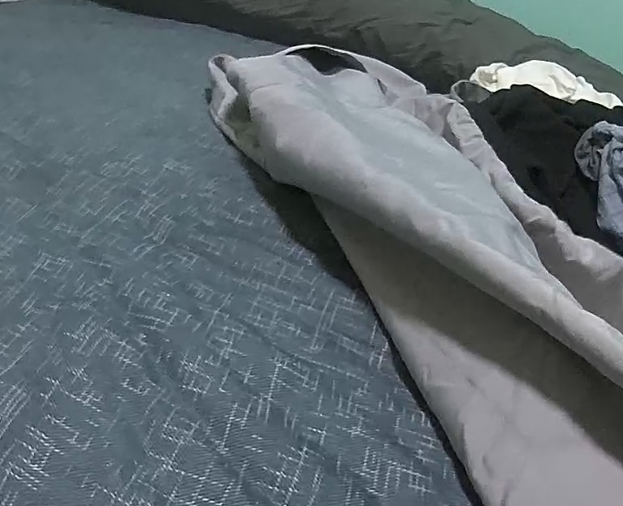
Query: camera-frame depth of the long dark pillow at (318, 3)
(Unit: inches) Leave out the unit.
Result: 30.4
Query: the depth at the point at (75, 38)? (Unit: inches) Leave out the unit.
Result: 24.2
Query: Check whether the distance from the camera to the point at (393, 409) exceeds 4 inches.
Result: Yes
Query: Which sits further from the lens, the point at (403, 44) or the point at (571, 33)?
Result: point at (571, 33)
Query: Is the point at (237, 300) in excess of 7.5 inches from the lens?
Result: Yes
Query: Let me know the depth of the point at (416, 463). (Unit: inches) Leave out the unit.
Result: 8.5
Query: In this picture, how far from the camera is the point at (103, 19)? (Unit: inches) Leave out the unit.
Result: 29.0
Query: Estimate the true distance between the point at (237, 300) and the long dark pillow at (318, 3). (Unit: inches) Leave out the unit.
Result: 26.6
